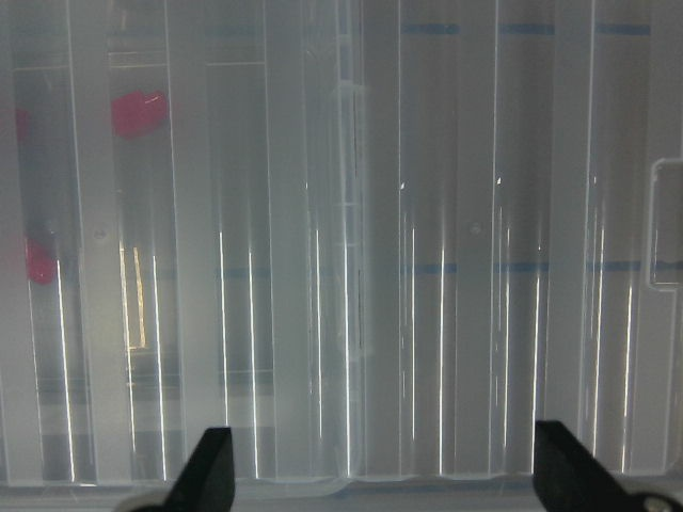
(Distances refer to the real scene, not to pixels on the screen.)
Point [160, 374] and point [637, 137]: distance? 21.5 in
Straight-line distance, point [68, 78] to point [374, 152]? roughly 11.9 in
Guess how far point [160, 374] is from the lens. About 19.9 in from the camera.
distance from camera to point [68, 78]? Around 18.7 in.
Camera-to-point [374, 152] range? The depth is 19.6 in.
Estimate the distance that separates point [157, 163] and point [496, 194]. About 13.4 in apart.
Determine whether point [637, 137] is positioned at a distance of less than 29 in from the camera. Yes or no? yes
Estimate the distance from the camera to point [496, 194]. Maybe 20.1 in.
